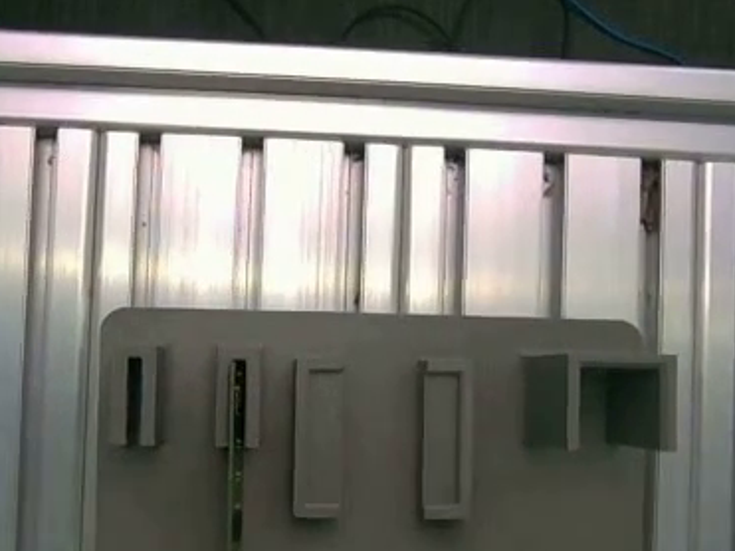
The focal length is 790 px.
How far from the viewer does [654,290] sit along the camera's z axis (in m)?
0.329

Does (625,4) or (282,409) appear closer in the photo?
(282,409)

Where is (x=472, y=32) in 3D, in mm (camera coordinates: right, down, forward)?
(151, -355, 1223)

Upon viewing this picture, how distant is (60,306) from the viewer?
289 millimetres

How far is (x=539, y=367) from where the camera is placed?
29.1 centimetres

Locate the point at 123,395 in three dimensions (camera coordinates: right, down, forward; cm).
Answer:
(-8.4, 4.1, 26.2)

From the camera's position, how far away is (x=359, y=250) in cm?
31.1

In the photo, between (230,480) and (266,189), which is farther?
(266,189)

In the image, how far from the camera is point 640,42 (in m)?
1.267

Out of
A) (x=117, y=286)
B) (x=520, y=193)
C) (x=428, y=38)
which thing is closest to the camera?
(x=117, y=286)

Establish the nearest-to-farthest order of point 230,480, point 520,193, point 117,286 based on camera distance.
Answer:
1. point 230,480
2. point 117,286
3. point 520,193

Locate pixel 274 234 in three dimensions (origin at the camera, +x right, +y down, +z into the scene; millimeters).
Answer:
(-36, -15, 305)

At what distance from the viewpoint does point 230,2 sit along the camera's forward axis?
116.9 centimetres

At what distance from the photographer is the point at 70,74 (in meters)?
0.303

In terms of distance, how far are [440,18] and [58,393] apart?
3.433 feet

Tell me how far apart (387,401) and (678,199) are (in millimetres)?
144

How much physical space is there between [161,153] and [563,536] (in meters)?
0.213

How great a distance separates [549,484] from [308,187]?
0.481 ft

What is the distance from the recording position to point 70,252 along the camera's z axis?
0.293m

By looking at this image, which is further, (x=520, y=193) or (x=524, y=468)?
(x=520, y=193)

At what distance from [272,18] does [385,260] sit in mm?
951

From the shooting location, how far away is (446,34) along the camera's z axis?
1.216 m

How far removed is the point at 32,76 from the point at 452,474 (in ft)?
0.730
